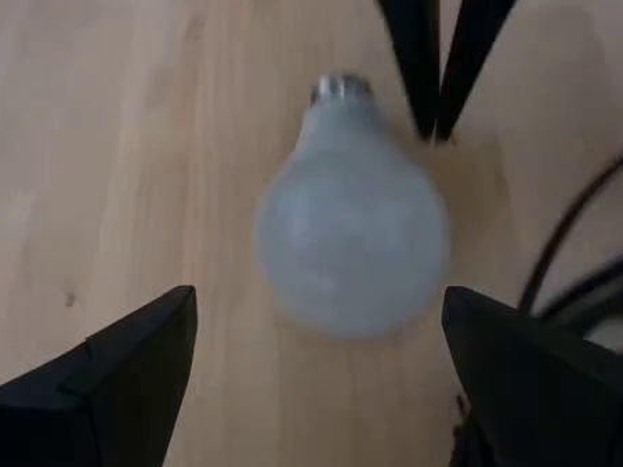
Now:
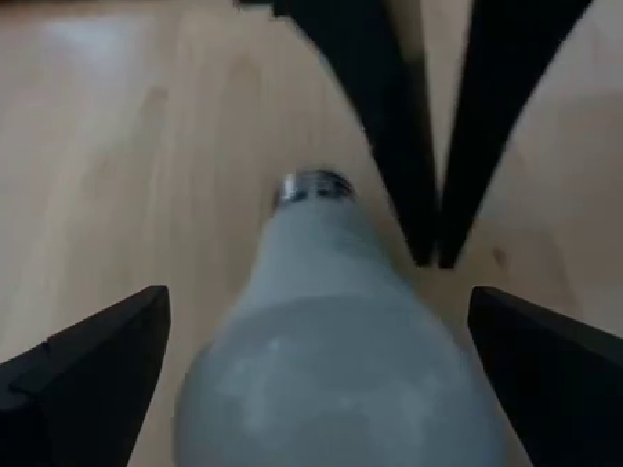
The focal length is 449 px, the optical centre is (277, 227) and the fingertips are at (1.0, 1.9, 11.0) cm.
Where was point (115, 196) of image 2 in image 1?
[170, 112]
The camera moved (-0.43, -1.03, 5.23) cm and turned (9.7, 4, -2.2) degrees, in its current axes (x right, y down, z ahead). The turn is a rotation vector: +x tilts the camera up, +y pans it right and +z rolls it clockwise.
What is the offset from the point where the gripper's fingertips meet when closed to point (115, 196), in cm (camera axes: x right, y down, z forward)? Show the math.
Same point in image 1: (170, 112)
Lens distortion: small
With the camera's turn undone = (170, 112) rotated by (-9.7, -4, 2.2) degrees = (143, 184)
Parallax in x = 143 - 115 = 28 px
Pixels from centre = 143 - 277 = -134 px
Depth = (focal length * move right - pixels from centre * move ahead) / parallax = (449 * (-0.43) - (-134) * 5.23) / 28 = (-193.07 - (-700.82)) / 28 = 507.75 / 28 = 18.1 cm
Right of the camera = (x - centre x) * depth / focal length = (115 - 277) * 18.1 / 449 = -6.5 cm
Down from the camera = (y - centre y) * depth / focal length = (196 - 227) * 18.1 / 449 = -1.2 cm
From the fingertips = (right, down, depth) - fingertips = (-6.5, -1.2, 18.1) - (1.0, 1.9, 11.0) = (-7.5, -3.1, 7.1) cm
Would closing now pinch that exact spot? no
